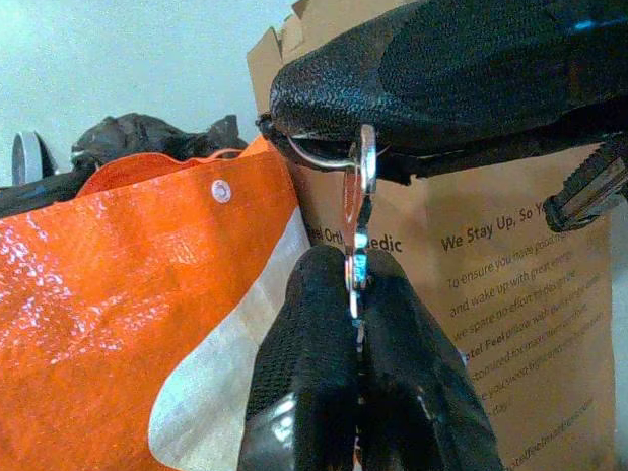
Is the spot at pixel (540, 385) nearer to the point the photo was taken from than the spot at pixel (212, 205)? no
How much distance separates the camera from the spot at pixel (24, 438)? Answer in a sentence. The picture puts the spot at pixel (24, 438) at a depth of 6 inches.
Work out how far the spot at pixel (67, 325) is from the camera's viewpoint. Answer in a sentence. The distance between the lens and the spot at pixel (67, 325) is 7 inches.
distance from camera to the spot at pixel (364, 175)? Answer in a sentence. The spot at pixel (364, 175) has a depth from the camera of 3 inches.
